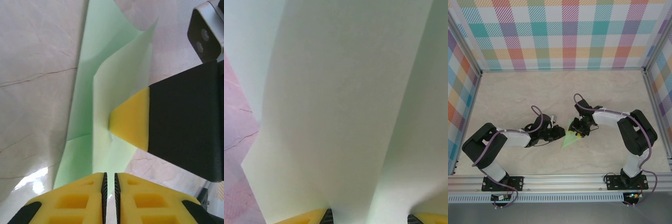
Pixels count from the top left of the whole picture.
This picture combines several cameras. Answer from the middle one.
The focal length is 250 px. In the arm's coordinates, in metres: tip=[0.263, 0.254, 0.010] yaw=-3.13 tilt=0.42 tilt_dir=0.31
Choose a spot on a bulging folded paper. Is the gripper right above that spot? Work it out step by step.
Bulging folded paper: at (361, 101)
Spot straight below the gripper: (378, 212)
Gap right in the picture ≈ -0.003 m
Gap up in the picture ≈ 0.049 m
Picture right, in the arm's axes = (cos(yaw), sin(yaw)) = (cos(-3.13), sin(-3.13)) = (-1.000, -0.012)
Picture up, in the arm's axes = (-sin(yaw), cos(yaw)) = (0.012, -1.000)
Move = gap right × picture right + gap up × picture up = -0.003 × (-1.000, -0.012) + 0.049 × (0.012, -1.000) = (0.004, -0.049) m
Target = tip + move = (0.263, 0.254) + (0.004, -0.049) = (0.267, 0.205) m
Length of the move = √(0.004² + (-0.049)²) = 0.049 m
Lined up (within 0.02 m)? 0.049 ≥ 0.02, so no
